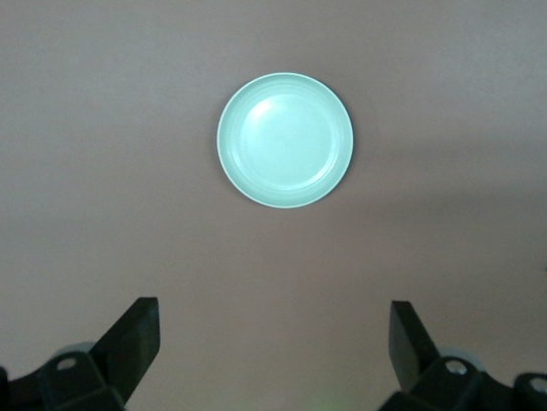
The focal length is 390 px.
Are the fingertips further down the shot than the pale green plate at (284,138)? Yes.
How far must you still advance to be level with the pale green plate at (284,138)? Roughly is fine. 17 in.
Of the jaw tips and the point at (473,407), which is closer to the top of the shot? The jaw tips.
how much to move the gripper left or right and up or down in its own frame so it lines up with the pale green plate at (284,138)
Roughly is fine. Left 1 in, up 3 in.
